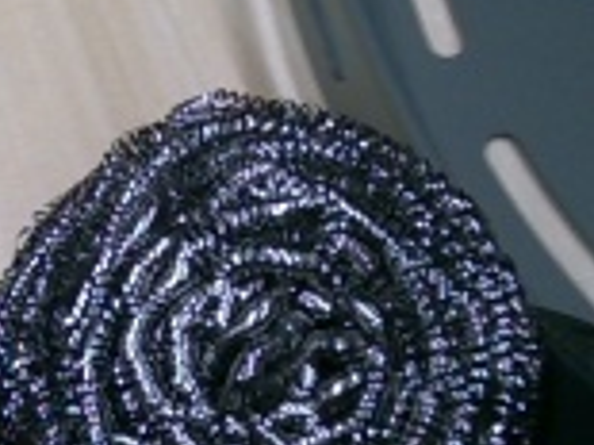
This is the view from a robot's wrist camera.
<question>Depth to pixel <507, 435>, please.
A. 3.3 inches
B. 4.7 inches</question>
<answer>A.</answer>
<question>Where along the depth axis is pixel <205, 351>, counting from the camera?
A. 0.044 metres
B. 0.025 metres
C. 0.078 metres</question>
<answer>C.</answer>
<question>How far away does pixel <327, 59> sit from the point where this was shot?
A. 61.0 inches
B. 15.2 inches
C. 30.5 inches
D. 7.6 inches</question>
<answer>D.</answer>
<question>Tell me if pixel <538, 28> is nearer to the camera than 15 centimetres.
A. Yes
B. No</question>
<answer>B.</answer>
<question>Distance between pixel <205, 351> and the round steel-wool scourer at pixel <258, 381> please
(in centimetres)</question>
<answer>0.6 centimetres</answer>
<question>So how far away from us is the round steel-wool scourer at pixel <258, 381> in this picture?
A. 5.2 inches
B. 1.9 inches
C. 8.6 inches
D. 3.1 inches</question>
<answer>D.</answer>
